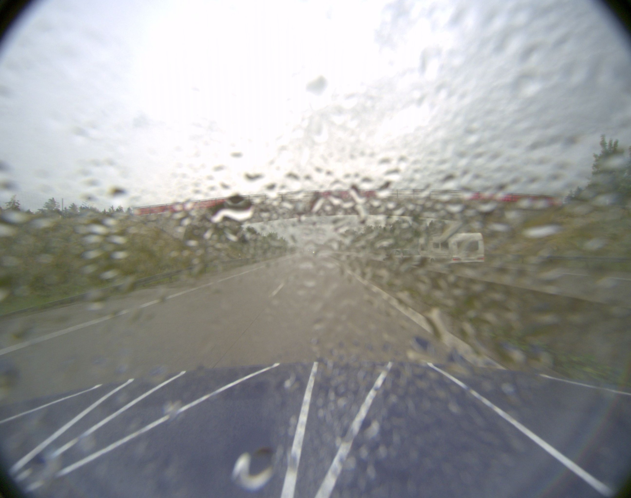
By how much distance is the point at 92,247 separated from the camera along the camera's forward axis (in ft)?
48.0

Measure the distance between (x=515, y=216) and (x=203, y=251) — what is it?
3874 cm

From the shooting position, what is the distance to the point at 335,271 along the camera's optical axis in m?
15.6

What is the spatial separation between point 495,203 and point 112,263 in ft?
122

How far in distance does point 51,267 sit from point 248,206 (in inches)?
684

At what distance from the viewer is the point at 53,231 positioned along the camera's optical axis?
13.7m

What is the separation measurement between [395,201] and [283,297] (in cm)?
2277

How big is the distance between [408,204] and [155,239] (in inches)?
1088

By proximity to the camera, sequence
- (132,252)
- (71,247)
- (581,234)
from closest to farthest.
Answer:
(71,247), (132,252), (581,234)

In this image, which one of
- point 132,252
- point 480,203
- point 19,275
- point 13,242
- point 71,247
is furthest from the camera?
point 480,203

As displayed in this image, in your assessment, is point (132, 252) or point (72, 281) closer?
point (72, 281)

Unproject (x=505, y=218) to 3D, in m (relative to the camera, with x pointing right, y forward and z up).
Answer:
(23.04, 27.02, 4.02)

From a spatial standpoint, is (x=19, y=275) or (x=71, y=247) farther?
(x=71, y=247)

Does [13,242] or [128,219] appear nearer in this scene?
[13,242]

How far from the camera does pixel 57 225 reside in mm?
14187

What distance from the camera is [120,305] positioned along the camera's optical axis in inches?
288

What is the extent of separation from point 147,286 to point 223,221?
18.8 meters

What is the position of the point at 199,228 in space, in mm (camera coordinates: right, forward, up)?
(-15197, 28622, 2928)

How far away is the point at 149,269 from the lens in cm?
1613

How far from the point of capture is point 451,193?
2674cm

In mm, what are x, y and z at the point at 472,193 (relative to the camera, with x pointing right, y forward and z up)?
(18800, 26735, 6962)

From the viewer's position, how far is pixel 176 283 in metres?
12.3

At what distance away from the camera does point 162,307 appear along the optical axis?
6845 millimetres
